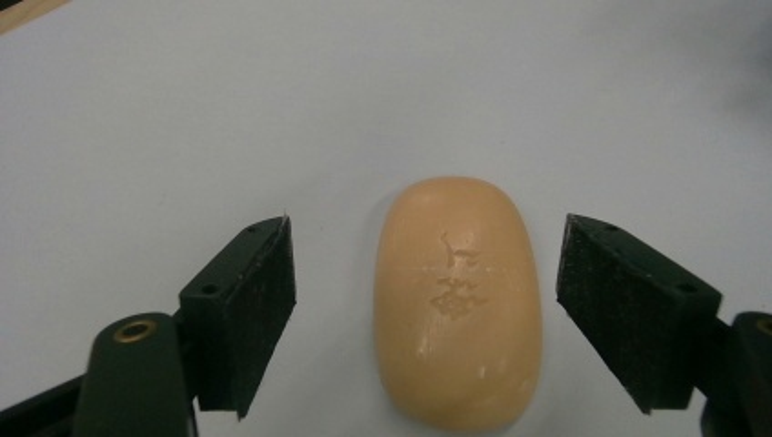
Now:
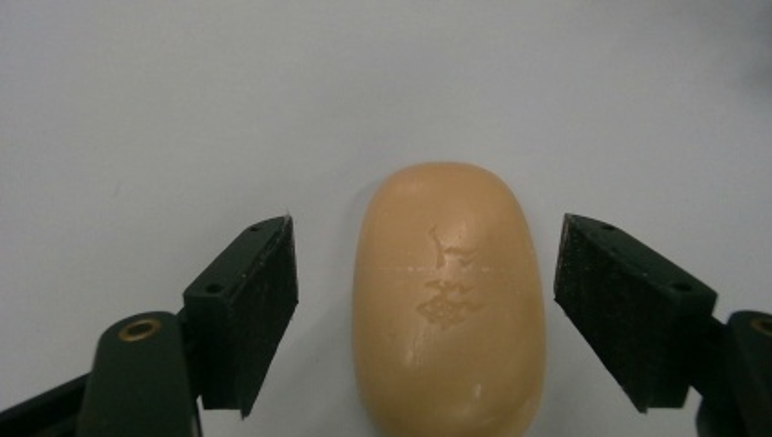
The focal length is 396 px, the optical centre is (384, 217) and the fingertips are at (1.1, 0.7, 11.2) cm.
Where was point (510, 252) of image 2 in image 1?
[512, 254]
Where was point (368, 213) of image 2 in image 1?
[386, 221]
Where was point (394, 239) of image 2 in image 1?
[410, 243]
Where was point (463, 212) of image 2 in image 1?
[470, 220]
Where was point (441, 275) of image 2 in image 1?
[451, 273]
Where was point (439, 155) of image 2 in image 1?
[449, 170]
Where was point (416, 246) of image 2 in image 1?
[429, 249]
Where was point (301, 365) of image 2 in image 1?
[327, 352]
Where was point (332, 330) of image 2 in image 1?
[354, 322]
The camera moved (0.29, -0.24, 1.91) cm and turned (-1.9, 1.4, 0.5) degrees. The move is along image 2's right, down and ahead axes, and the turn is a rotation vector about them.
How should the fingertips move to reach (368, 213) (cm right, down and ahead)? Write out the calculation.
Match in image 1: (386, 221)
Lens distortion: small
With the camera's turn undone = (386, 221) rotated by (1.9, -1.4, -0.5) degrees = (376, 208)
Disparity in x = 376 - 368 = 8 px, too small to triangulate
Depth by eye ≈ 13.3 cm
Right of the camera = (x - centre x) × depth / focal length = (368 - 384) × 13.3 / 396 = -0.5 cm
Down from the camera = (y - centre y) × depth / focal length = (213 - 217) × 13.3 / 396 = -0.1 cm
From the fingertips = (right, down, depth) - fingertips = (-0.5, -0.1, 13.3) - (1.1, 0.7, 11.2) = (-1.6, -0.8, 2.1) cm
Between the fingers? no
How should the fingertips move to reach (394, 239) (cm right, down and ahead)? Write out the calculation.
Match in image 1: (410, 243)
Lens distortion: small
With the camera's turn undone = (410, 243) rotated by (1.9, -1.4, -0.5) degrees = (400, 230)
Disparity in y = 230 - 239 = -9 px, too small to triangulate
Depth by eye ≈ 12.2 cm
Right of the camera = (x - centre x) × depth / focal length = (394 - 384) × 12.2 / 396 = 0.3 cm
Down from the camera = (y - centre y) × depth / focal length = (239 - 217) × 12.2 / 396 = 0.7 cm
From the fingertips = (right, down, depth) - fingertips = (0.3, 0.7, 12.2) - (1.1, 0.7, 11.2) = (-0.8, 0.0, 1.0) cm
Between the fingers? maybe
